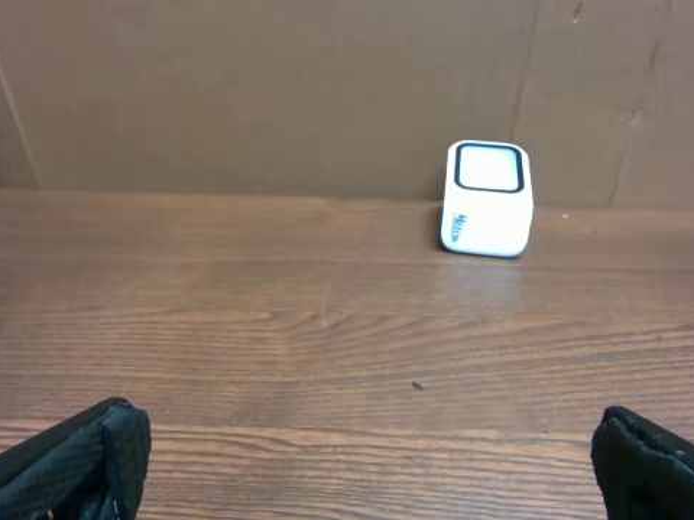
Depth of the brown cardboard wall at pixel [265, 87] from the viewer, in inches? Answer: Its depth is about 23 in.
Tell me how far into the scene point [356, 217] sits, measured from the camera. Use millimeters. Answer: Estimated at 572 mm.
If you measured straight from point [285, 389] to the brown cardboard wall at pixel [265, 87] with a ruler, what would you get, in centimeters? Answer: They're about 40 cm apart.
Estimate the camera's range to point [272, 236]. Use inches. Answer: I'd say 21 in.
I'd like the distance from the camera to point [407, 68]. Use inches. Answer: Roughly 22 in from the viewpoint.
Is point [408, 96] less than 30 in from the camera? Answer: yes
